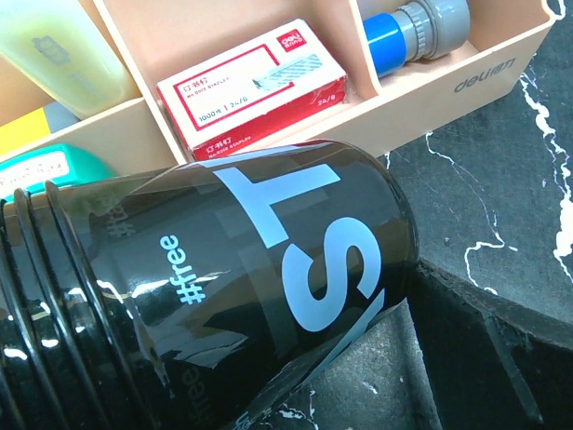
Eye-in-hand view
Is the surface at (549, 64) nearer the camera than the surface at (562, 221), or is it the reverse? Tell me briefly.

The surface at (562, 221), it seems.

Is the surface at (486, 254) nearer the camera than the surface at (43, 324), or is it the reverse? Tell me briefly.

The surface at (43, 324), it seems.

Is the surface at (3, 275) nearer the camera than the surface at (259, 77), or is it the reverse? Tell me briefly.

The surface at (3, 275), it seems.

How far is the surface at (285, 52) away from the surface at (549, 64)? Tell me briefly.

roughly 145 mm

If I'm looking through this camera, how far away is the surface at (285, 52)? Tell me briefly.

158 mm, roughly.

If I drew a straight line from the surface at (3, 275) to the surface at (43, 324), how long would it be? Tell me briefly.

Close to 11 mm.

